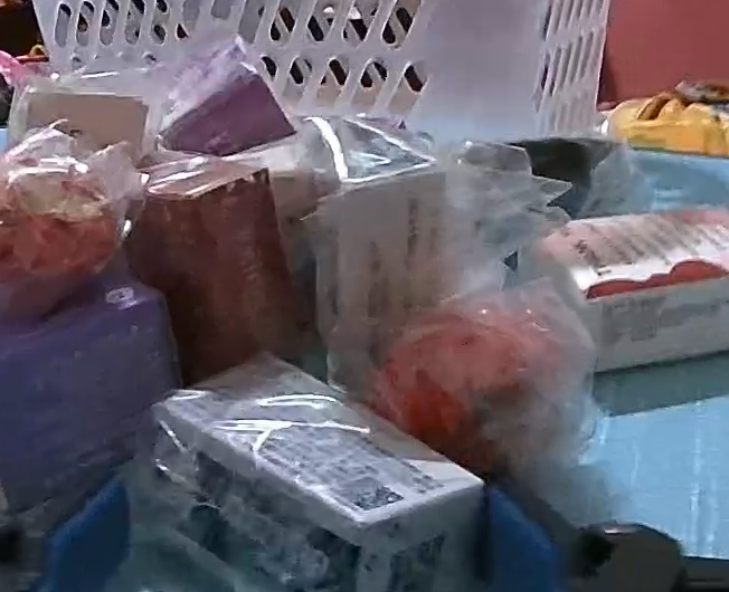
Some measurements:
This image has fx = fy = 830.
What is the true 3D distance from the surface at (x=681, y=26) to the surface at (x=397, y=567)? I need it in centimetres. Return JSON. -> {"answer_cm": 276}
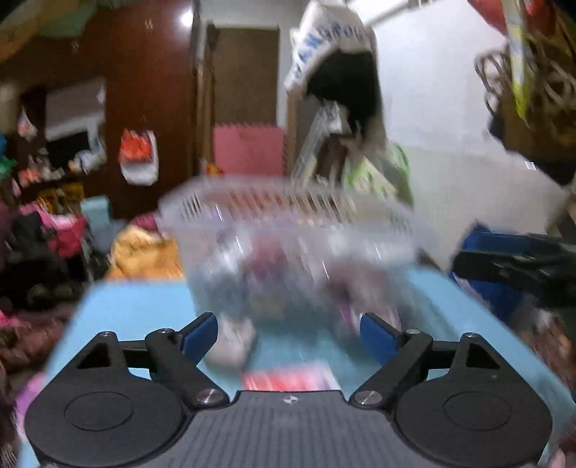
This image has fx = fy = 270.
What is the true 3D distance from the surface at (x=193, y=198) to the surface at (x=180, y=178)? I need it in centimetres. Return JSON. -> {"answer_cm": 207}
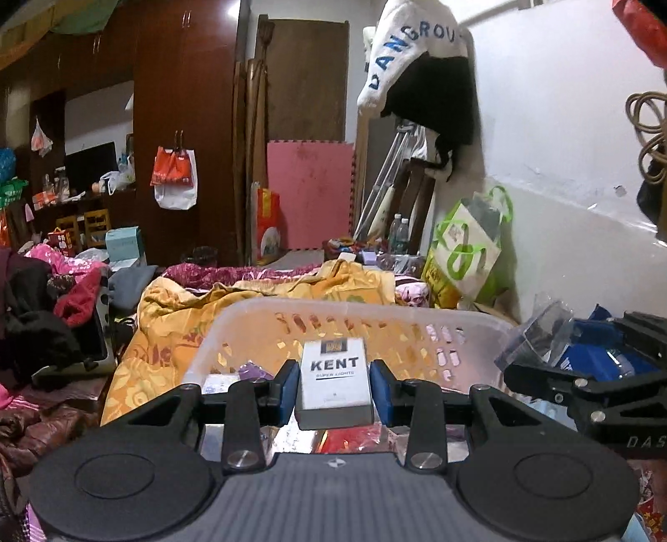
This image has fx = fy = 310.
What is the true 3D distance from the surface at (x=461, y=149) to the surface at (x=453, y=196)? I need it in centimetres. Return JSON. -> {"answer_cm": 22}
